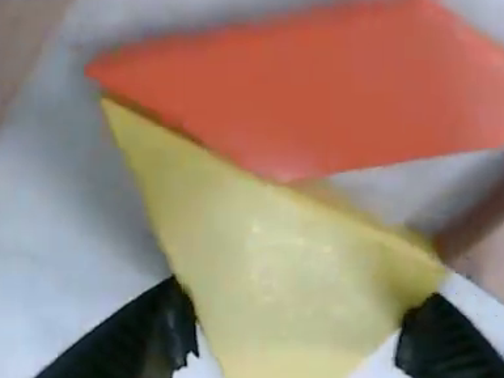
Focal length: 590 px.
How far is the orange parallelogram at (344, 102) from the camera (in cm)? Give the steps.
True span ≈ 2.7 cm
Opposite edges: (329, 5), (355, 169)
Span in pixels = √((355 - 329)² + (169 - 5)²) = 166 px
Distance = focal length × true span / span in pixels = 590 × 2.7 / 166 = 9.6 cm
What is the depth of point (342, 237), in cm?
10.7
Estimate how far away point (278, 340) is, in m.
0.121
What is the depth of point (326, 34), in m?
0.085
